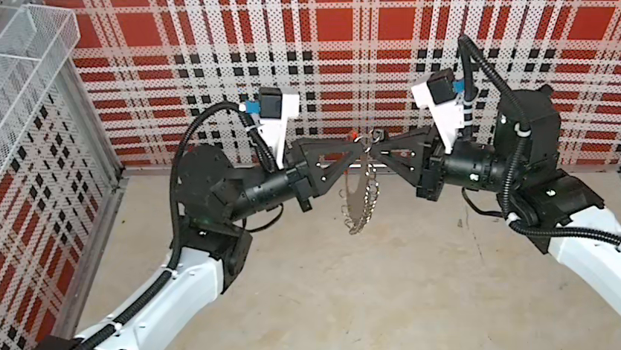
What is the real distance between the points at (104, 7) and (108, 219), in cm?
44.4
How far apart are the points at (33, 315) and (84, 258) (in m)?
0.194
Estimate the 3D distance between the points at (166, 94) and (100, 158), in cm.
22.7
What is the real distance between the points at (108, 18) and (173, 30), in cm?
11.4
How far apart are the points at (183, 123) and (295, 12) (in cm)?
37.9
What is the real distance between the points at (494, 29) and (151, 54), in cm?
66.4
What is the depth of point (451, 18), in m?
1.017
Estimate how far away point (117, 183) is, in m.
1.263
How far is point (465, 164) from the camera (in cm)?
66.1
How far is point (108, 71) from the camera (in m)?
1.094
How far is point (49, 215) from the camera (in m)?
1.046
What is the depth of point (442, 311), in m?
1.009
